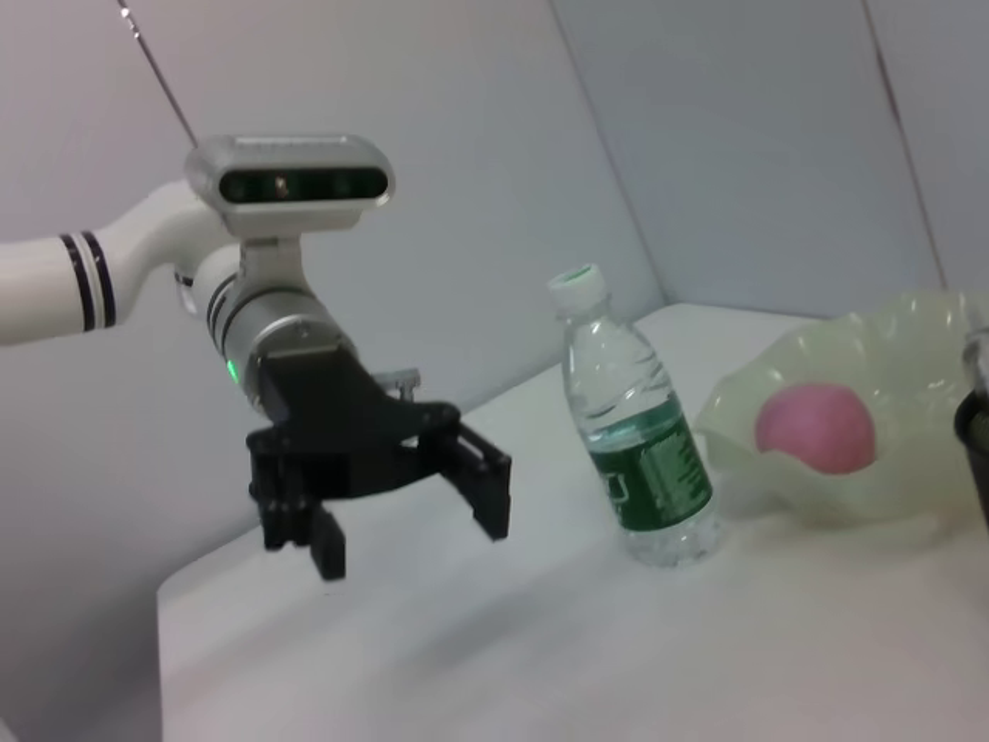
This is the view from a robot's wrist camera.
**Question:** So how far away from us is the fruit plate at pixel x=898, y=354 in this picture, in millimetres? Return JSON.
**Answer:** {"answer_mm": 608}

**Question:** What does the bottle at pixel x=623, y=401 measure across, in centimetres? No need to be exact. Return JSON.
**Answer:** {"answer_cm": 6}

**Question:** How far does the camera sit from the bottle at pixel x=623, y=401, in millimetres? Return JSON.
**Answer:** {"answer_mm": 510}

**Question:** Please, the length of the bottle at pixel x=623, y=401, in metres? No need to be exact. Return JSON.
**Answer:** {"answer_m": 0.18}

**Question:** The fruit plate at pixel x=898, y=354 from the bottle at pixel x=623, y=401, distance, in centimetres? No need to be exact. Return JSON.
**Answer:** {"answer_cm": 21}

